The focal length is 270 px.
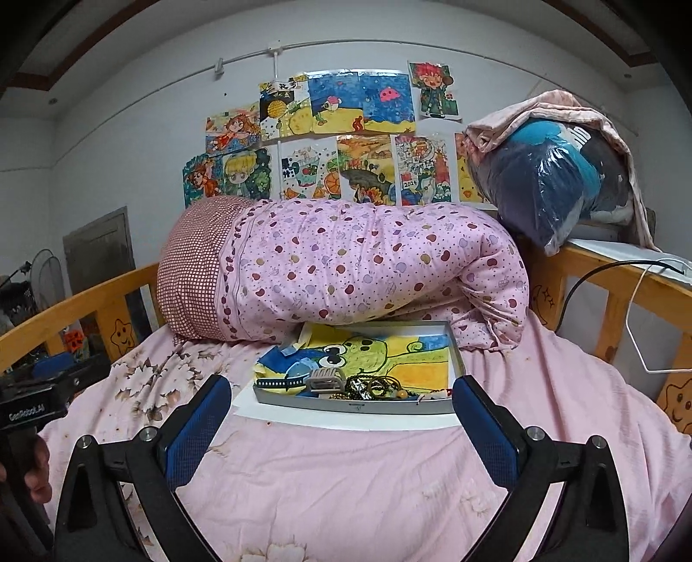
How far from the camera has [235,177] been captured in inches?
44.15

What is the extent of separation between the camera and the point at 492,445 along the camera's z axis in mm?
68

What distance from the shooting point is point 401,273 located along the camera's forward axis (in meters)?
0.481

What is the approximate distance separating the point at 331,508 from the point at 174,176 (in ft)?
5.016

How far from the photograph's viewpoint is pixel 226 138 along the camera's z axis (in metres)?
1.050

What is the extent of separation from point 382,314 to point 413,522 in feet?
1.295

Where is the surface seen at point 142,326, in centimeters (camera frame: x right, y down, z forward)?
(-134.1, 16.9, 143.0)

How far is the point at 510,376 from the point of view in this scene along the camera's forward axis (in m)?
0.372

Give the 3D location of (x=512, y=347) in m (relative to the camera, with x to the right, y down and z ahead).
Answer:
(0.341, 0.092, 0.446)

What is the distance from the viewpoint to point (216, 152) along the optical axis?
1.073m

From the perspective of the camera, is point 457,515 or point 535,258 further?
point 535,258

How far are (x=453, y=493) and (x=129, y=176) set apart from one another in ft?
6.218

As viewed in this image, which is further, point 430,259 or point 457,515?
point 430,259

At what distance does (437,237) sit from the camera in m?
0.472

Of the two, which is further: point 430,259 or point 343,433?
point 430,259

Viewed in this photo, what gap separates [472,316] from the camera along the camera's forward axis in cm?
52.5

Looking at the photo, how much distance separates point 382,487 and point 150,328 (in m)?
1.765
